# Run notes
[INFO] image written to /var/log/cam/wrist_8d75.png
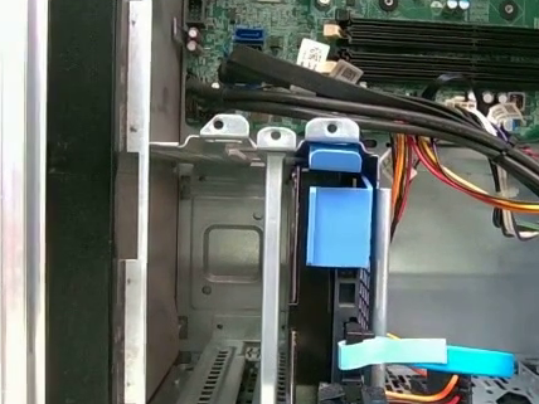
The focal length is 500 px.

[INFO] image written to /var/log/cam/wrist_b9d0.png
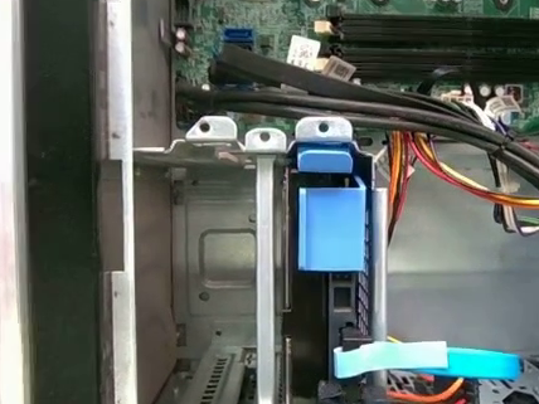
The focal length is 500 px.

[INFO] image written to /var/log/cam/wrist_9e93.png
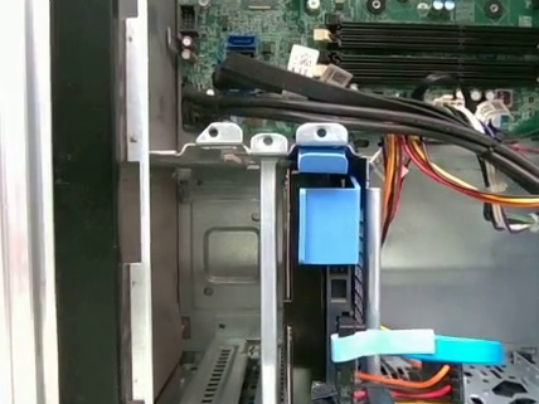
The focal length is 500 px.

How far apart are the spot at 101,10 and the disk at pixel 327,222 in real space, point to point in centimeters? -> Looks like 9.5 cm.
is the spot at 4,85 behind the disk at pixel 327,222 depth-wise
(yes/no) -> yes
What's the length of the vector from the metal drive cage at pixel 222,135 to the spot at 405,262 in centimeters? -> Roughly 19.9 cm in a straight line.
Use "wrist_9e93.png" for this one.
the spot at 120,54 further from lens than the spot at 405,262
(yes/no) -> no
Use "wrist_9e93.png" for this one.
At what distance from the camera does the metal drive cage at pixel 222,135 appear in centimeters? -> Maybe 16.8 cm.
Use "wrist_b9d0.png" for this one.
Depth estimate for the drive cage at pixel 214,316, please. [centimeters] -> Maybe 31.2 cm.
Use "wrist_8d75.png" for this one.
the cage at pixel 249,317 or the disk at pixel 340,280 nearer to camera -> The disk is closest.
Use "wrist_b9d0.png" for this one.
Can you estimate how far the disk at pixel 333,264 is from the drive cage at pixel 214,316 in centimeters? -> About 17.4 cm.
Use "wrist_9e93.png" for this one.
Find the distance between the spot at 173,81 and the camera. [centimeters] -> 29.9 cm from the camera.
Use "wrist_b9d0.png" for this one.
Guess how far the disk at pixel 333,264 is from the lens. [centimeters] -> 15.5 cm.
